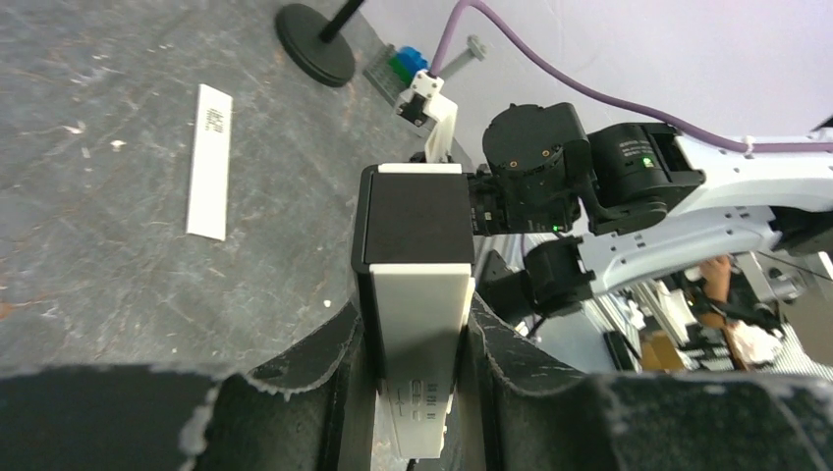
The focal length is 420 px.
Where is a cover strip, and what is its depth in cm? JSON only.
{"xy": [210, 161], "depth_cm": 35.3}
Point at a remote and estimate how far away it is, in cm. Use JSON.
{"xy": [415, 231], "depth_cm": 8.2}
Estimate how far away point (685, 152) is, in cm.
33.6
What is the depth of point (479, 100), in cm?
74.9
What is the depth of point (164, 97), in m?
0.348
